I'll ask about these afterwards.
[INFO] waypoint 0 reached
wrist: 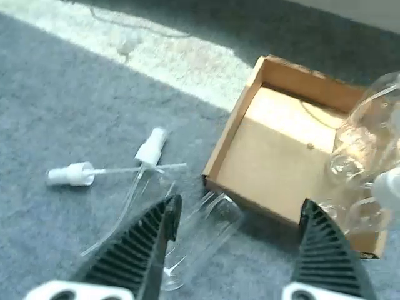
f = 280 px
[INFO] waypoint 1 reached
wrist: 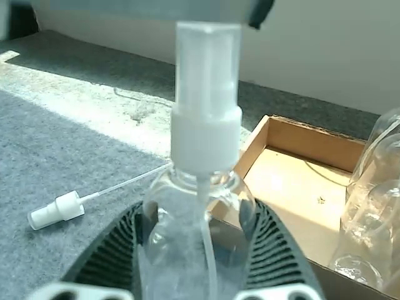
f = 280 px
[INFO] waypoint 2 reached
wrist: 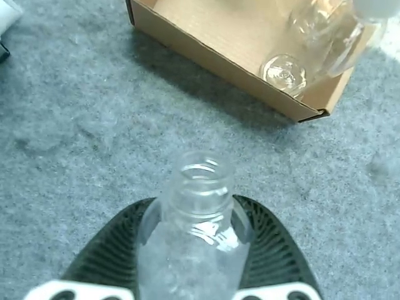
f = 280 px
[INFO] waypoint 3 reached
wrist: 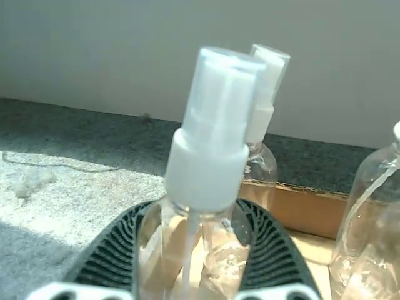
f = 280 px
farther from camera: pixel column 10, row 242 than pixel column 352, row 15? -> No
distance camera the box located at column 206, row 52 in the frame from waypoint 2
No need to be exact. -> 7 in
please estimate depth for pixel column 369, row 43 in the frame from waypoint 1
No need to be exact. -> 14 in
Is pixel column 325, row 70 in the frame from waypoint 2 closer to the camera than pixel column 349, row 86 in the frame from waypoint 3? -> Yes
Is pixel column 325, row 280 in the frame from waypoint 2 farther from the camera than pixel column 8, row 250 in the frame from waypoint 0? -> No
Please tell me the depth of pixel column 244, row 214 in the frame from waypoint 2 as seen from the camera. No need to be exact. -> 4 in
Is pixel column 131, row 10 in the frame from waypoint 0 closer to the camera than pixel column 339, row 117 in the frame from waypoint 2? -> No
